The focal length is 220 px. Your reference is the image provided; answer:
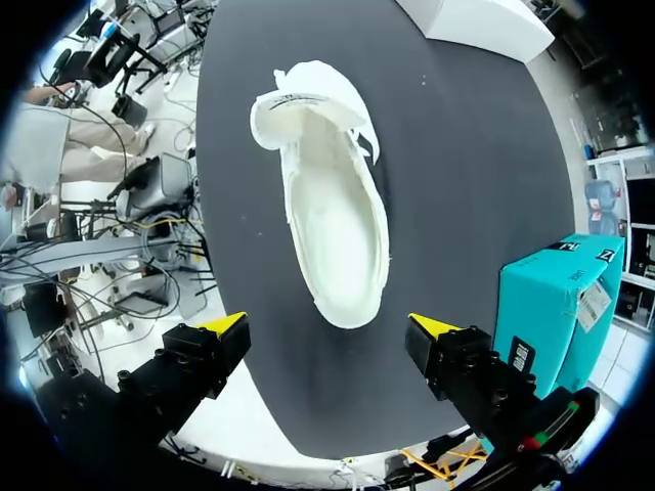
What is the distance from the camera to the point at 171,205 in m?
0.817

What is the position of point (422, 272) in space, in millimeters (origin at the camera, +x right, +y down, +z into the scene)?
(118, 40, 256)

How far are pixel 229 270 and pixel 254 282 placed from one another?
0.128 feet

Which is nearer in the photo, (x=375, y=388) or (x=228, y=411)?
(x=375, y=388)

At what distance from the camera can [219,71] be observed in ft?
0.810

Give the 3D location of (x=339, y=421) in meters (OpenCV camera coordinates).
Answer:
(0.018, 0.322, 0.286)

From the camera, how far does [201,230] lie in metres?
0.923

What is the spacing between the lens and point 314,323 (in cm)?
26.9

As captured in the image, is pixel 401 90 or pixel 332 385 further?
pixel 332 385

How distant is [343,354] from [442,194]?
252 mm

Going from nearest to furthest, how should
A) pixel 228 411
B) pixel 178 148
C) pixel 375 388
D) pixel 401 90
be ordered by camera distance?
pixel 401 90 → pixel 375 388 → pixel 178 148 → pixel 228 411

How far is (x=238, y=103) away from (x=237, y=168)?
0.346 feet

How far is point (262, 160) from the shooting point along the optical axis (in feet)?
0.839

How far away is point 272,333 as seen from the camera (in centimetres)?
27.4

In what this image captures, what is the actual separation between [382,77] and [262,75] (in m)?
0.177

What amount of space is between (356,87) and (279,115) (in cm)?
19.9

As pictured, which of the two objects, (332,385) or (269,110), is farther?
(332,385)

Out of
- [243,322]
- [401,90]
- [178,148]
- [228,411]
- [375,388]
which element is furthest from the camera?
[228,411]

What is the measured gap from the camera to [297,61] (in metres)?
0.241

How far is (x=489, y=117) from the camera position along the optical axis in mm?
230

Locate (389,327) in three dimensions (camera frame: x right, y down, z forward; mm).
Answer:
(80, 115, 265)

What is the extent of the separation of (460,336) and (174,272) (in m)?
1.028

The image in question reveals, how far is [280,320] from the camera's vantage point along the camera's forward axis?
0.272 m
